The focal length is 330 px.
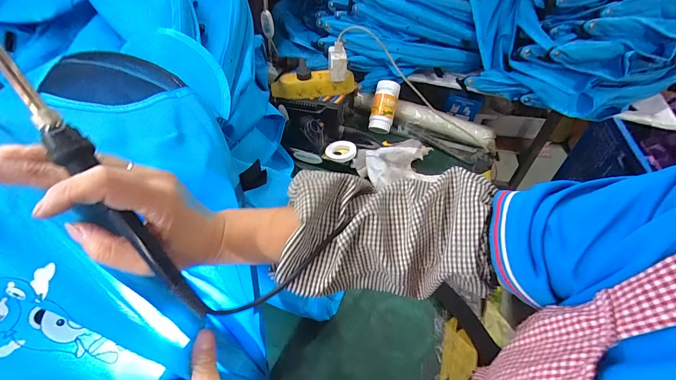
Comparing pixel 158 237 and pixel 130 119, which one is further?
pixel 130 119

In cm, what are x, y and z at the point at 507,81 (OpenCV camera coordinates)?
(36.5, -23.5, 70.9)

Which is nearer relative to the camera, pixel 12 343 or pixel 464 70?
pixel 12 343

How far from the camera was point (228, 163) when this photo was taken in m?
0.361

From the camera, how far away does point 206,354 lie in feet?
0.906

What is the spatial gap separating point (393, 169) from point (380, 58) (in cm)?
28.5

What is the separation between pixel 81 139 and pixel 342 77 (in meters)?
0.508

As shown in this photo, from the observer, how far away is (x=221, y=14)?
52.4cm

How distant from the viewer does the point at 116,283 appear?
0.235 meters

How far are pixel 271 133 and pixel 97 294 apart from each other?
0.444 metres

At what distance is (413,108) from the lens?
0.755 metres

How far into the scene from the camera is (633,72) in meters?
0.672

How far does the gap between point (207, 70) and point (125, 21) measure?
0.139 m

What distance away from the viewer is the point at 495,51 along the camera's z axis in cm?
74.8

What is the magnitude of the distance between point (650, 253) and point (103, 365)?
14.65 inches

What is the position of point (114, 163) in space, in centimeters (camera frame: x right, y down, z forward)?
(-15.0, -1.8, 22.1)

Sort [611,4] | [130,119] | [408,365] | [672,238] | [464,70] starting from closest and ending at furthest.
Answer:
[672,238] < [130,119] < [408,365] < [611,4] < [464,70]

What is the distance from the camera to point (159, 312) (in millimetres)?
256

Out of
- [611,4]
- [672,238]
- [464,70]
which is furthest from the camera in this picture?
[464,70]

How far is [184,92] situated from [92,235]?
20.6cm

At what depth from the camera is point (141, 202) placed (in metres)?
0.203

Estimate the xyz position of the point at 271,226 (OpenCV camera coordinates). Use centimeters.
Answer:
(-5.8, 3.2, 28.6)

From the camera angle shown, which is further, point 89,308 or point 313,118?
point 313,118
